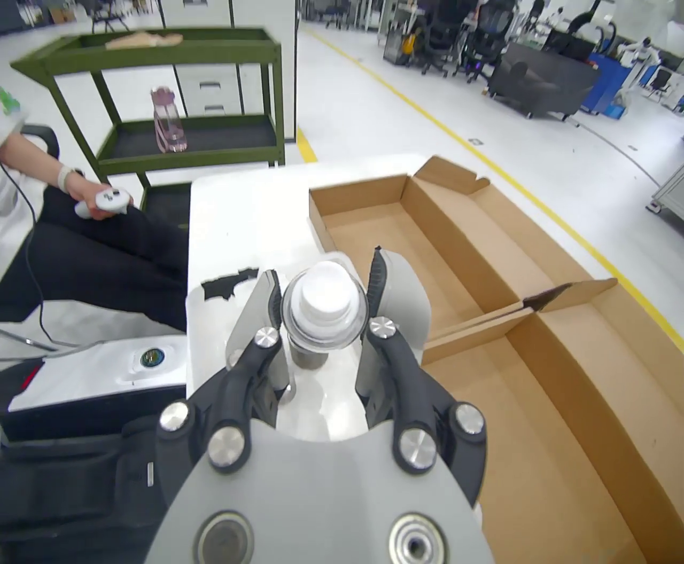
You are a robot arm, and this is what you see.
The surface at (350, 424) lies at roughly 301 mm from the camera.
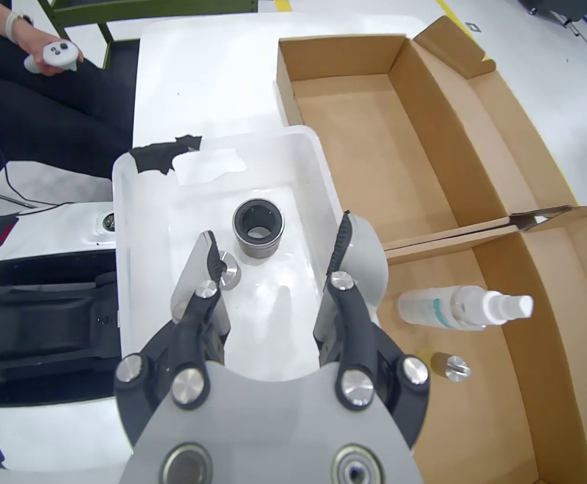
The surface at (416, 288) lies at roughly 289 mm from the camera.
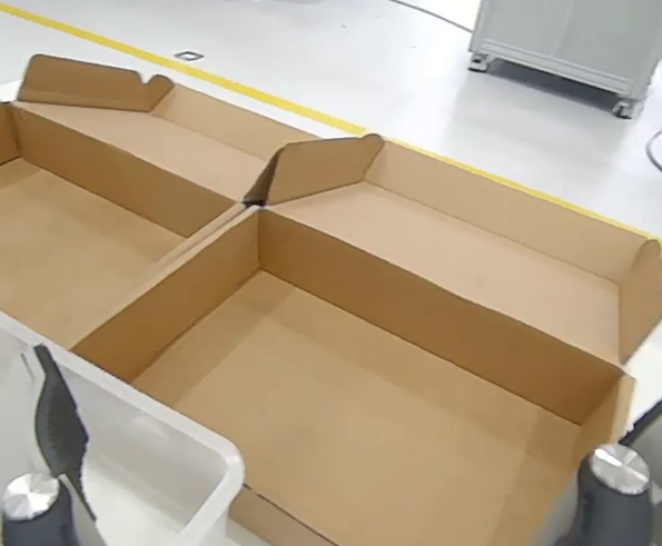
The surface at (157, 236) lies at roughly 528 mm from the camera.
